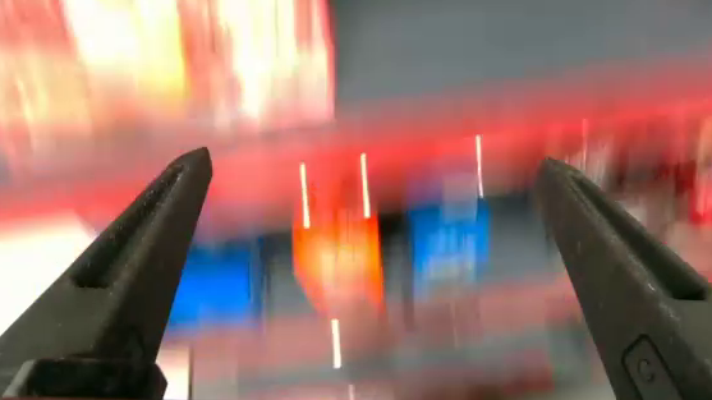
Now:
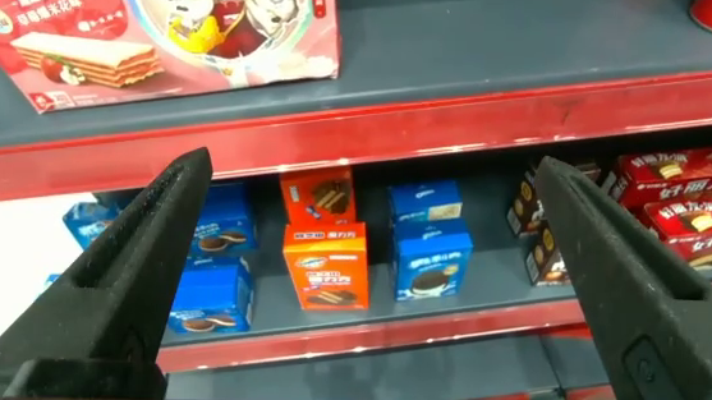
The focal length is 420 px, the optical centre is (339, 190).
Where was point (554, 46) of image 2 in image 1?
[586, 39]
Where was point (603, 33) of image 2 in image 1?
[646, 17]
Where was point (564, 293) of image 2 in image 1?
hidden
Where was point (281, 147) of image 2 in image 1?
[276, 179]
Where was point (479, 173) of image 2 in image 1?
hidden
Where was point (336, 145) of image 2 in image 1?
[337, 172]
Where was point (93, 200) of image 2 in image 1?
hidden
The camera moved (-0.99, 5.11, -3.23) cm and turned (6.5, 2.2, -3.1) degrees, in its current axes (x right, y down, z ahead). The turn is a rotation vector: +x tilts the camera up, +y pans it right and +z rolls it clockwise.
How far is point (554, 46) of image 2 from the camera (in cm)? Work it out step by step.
Same point in image 1: (586, 39)
Lens distortion: small
Corrected for the turn = (586, 39) rotated by (-6.5, -2.2, 3.1) degrees = (564, 106)
Parallax in y = 106 - 46 = 60 px
Pixels from centre = 106 - 190 = -84 px
Depth = (focal length × move down - pixels from centre × move ahead) / parallax = (420 × 5.11 - (-84) × (-3.23)) / 60 = (2146.2 - 271.32) / 60 = 1874.88 / 60 = 31.2 cm
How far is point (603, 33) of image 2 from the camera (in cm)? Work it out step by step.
Same point in image 1: (646, 17)
Lens distortion: small
Corrected for the turn = (646, 17) rotated by (-6.5, -2.2, 3.1) degrees = (619, 89)
Parallax in y = 89 - 33 = 56 px
Pixels from centre = 89 - 190 = -101 px
Depth = (focal length × move down - pixels from centre × move ahead) / parallax = (420 × 5.11 - (-101) × (-3.23)) / 56 = (2146.2 - 326.23) / 56 = 1819.97 / 56 = 32.5 cm
